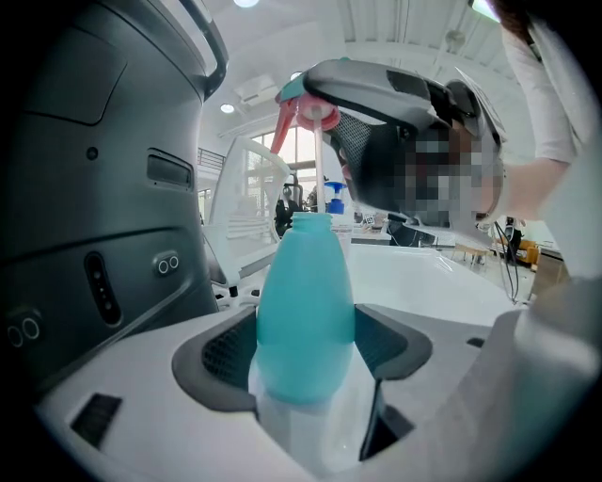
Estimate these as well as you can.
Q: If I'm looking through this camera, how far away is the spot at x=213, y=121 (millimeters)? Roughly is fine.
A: ~3987mm.
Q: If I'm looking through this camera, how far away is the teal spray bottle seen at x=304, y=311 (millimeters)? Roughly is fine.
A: ~83mm.
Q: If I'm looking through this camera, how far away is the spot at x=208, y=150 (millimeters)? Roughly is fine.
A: ~4433mm.
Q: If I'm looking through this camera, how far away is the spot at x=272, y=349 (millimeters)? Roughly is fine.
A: ~86mm.
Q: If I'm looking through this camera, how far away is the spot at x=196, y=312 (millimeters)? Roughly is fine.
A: ~243mm.
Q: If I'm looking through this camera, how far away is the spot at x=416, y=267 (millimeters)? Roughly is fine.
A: ~428mm.
